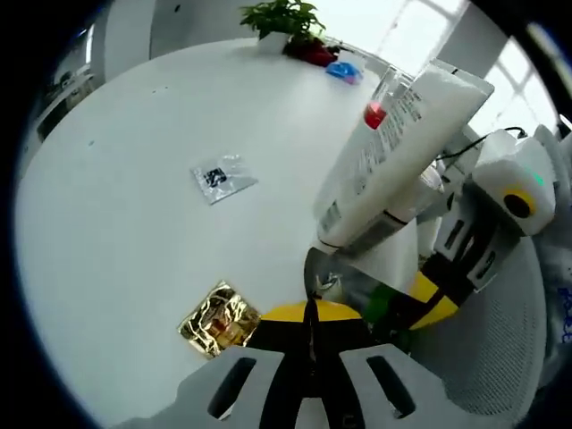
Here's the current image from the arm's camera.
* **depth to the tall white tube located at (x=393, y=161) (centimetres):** 8.1
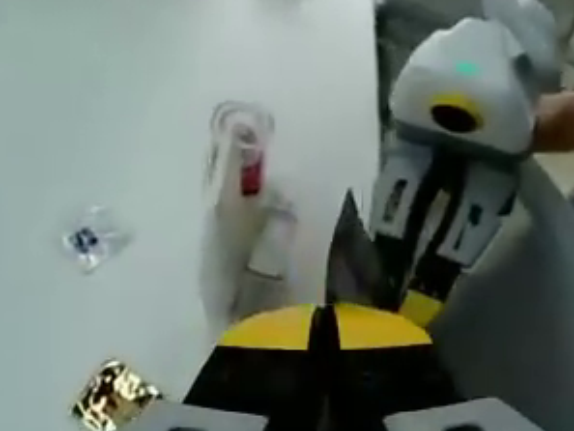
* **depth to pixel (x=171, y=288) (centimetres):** 34.7
